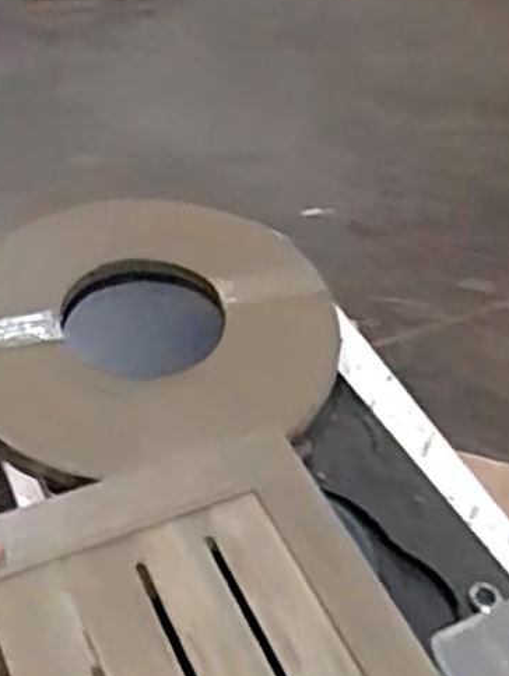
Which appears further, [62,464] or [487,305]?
[487,305]

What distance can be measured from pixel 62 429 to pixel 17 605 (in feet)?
0.66

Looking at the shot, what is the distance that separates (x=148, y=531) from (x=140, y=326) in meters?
0.33

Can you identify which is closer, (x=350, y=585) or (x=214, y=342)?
(x=350, y=585)

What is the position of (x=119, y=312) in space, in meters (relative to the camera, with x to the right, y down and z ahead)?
(-0.147, -0.028, 1.029)

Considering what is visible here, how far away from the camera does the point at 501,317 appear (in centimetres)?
239.4

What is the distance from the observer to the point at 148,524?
74.6 cm

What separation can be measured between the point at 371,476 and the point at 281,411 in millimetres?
121

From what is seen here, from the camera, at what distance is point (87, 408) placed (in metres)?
0.89

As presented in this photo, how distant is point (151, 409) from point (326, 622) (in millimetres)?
261

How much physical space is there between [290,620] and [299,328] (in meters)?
0.35

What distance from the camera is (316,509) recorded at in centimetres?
77.4

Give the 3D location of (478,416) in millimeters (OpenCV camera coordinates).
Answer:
(491, 170, 2147)

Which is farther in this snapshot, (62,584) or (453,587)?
(453,587)

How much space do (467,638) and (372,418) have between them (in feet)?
0.93

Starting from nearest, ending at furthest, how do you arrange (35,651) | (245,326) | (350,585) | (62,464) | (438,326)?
1. (35,651)
2. (350,585)
3. (62,464)
4. (245,326)
5. (438,326)

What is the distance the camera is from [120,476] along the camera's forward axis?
2.579 feet

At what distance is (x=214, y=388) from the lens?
0.90 metres

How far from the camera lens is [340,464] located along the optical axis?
0.91 meters

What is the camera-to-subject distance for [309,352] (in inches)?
37.40

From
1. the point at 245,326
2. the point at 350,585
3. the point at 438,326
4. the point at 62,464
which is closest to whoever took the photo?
the point at 350,585

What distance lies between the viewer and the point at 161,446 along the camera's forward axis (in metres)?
0.83

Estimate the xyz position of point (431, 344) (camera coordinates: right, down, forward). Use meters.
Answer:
(0.397, 0.012, 2.176)
